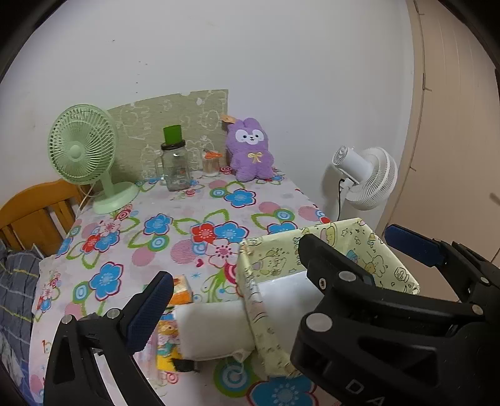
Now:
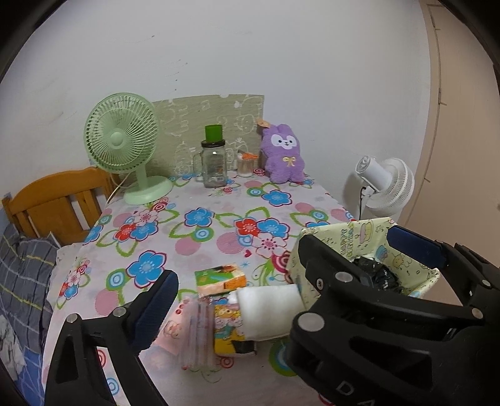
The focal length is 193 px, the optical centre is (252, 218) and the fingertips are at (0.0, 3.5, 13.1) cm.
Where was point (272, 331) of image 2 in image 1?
[211, 351]
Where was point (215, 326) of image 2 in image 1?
[158, 342]
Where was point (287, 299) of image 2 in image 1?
[230, 317]
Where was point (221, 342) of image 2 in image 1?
[162, 359]
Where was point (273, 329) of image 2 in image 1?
[213, 349]
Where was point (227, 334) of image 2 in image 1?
[167, 351]
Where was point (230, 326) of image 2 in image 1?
[170, 343]
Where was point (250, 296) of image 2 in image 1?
[188, 314]
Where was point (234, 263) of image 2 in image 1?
[182, 275]
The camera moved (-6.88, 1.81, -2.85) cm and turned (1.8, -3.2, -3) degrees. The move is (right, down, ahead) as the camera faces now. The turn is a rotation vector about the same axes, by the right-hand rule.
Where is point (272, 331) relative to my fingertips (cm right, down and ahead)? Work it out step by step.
In image 1: (211, 351)
Lens distortion: too large to triangulate
Depth: about 20.2 cm
Right of the camera: about 2.4 cm
Down from the camera: about 13.5 cm
Offset = (right, down, depth) - fingertips = (2.4, 13.5, 20.2) - (0.0, 3.5, 13.1) = (2.4, 10.0, 7.1) cm
Between the fingers? no
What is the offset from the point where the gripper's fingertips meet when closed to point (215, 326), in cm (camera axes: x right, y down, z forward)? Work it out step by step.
In image 1: (158, 342)
Lens distortion: too large to triangulate
Depth: about 21.3 cm
Right of the camera: about -4.6 cm
Down from the camera: about 13.7 cm
Offset = (right, down, depth) - fingertips = (-4.6, 13.7, 21.3) - (0.0, 3.5, 13.1) = (-4.6, 10.2, 8.2) cm
Between the fingers? no
